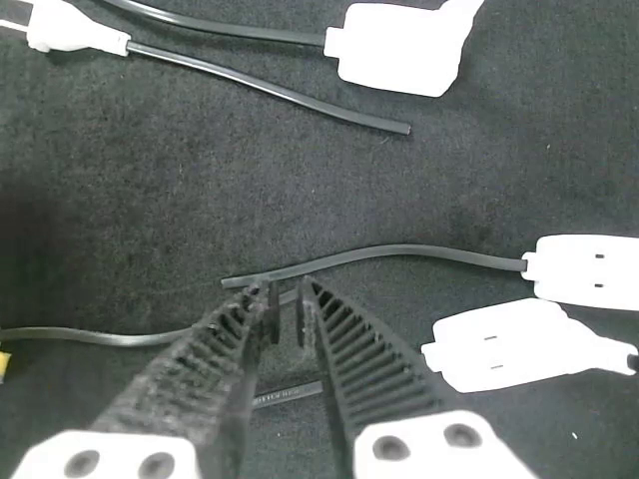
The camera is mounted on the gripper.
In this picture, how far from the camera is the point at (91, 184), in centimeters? Roughly 20.1 cm.
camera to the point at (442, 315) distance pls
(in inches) Roughly 7.7 in.
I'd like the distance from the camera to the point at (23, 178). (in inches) Roughly 8.0 in.
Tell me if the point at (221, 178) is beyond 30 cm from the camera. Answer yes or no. No.
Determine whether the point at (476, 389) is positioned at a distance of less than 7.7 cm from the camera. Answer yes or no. No.
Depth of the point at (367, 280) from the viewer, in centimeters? Roughly 19.7 cm.
